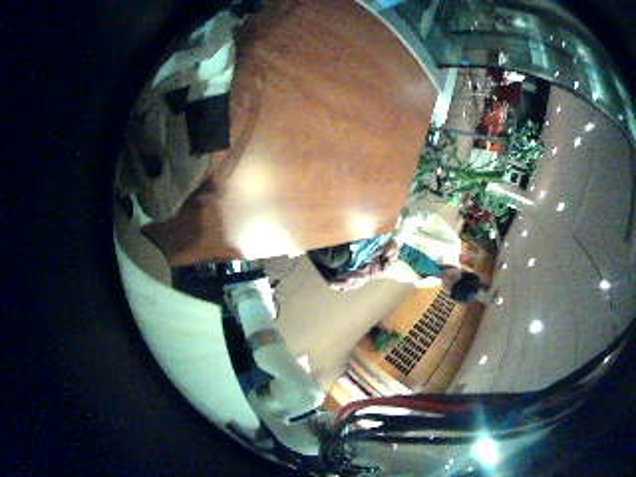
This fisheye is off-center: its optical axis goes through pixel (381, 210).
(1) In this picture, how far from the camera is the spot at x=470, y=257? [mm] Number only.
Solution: 6431
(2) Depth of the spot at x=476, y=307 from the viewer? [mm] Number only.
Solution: 4327
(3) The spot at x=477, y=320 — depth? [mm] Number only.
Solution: 3876
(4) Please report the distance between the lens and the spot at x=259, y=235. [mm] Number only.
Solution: 236
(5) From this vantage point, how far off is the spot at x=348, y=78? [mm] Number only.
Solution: 238
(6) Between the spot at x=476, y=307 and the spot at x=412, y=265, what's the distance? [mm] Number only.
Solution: 5712
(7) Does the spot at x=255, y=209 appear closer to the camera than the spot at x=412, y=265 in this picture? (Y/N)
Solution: Y
